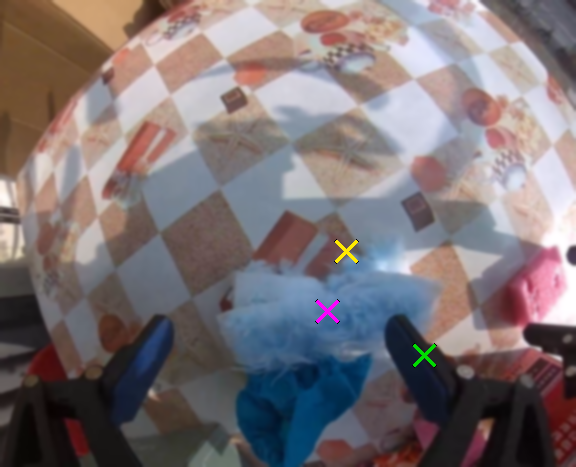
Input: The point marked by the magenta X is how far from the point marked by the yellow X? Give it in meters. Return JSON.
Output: {"estimate_m": 0.056}
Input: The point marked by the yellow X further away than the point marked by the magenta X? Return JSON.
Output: {"estimate": true}
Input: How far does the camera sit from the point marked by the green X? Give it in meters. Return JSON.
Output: {"estimate_m": 0.075}
